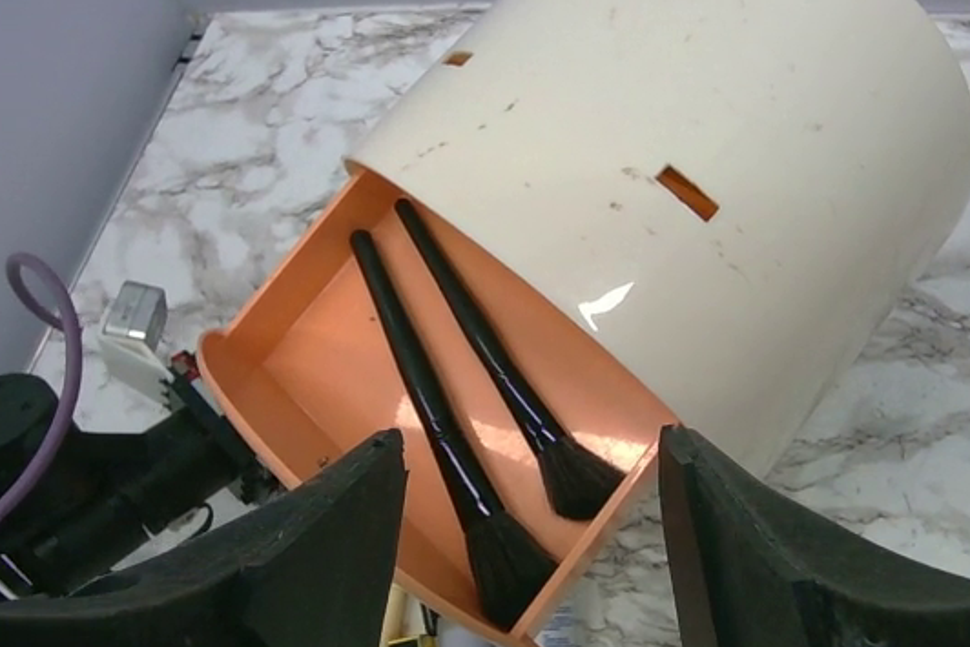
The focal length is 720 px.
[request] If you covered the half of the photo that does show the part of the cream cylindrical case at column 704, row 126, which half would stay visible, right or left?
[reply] left
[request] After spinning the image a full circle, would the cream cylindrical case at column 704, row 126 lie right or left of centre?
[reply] right
